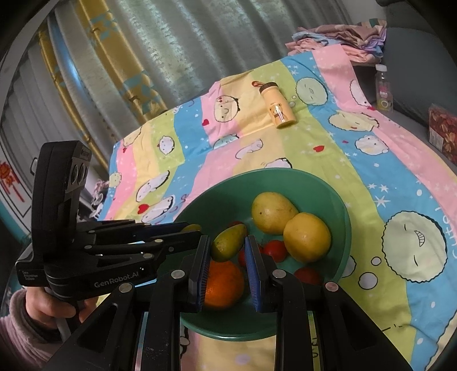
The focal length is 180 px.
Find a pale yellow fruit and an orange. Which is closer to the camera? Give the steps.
Pale yellow fruit: pixel (272, 210), depth ≈ 20.8 cm
Orange: pixel (226, 281), depth ≈ 16.5 cm
Compare the depths: 16.5 < 20.8
Closer to the camera: orange
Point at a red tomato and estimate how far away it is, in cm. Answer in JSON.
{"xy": [275, 247], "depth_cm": 19.5}
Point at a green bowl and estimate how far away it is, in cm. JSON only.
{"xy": [227, 201], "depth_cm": 26.0}
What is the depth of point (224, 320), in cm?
15.1
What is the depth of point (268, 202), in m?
0.214
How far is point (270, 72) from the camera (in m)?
0.477
